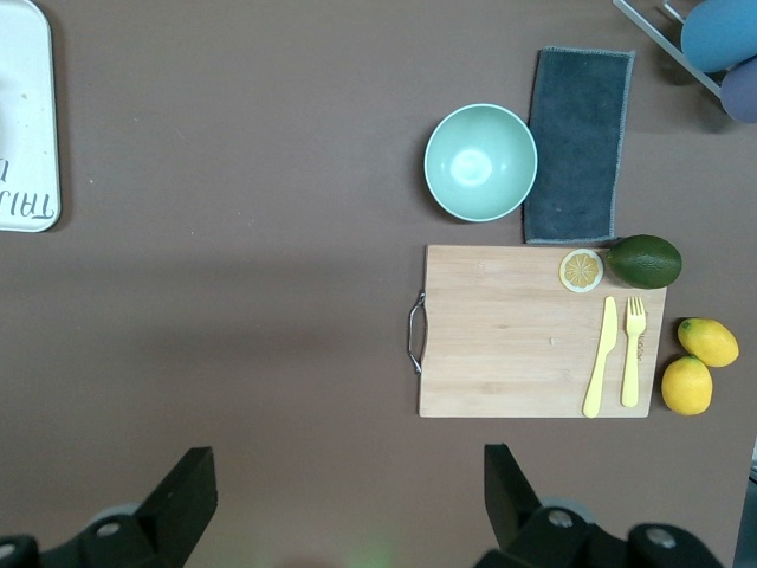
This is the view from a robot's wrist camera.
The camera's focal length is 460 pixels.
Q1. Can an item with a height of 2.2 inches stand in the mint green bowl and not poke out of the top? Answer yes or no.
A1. No.

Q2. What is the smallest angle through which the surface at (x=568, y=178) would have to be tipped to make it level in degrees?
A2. About 1 degree.

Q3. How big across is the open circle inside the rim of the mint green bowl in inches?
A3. About 4.8 inches.

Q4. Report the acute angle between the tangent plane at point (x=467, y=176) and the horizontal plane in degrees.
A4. About 1 degree.

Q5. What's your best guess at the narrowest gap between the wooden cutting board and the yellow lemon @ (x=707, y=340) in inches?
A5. About 0.8 inches.

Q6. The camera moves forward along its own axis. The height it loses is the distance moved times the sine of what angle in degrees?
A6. About 80 degrees.

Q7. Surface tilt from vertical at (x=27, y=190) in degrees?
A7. About 90 degrees.

